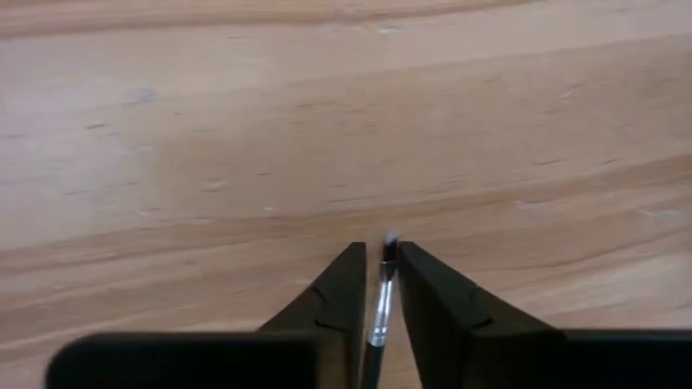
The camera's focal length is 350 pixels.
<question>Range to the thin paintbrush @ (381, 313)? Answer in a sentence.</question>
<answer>Its depth is about 11.0 centimeters.</answer>
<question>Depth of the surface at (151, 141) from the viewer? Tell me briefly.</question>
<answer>8.6 centimeters or so.</answer>
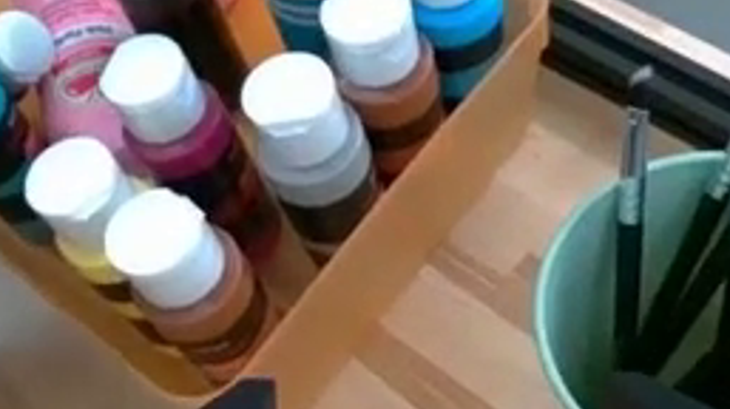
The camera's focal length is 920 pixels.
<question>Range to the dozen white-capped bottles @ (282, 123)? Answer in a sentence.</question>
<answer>Its depth is about 25.9 centimeters.</answer>
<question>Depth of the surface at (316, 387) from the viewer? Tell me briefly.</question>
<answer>31.4 centimeters or so.</answer>
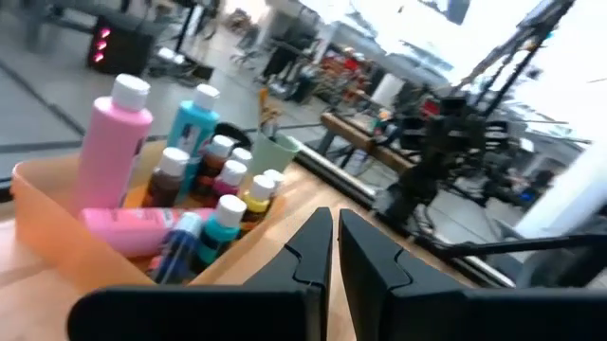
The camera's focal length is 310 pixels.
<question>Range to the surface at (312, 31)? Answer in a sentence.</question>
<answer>Its depth is about 396.7 centimeters.</answer>
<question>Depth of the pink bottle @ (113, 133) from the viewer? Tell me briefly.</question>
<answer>28.7 centimeters or so.</answer>
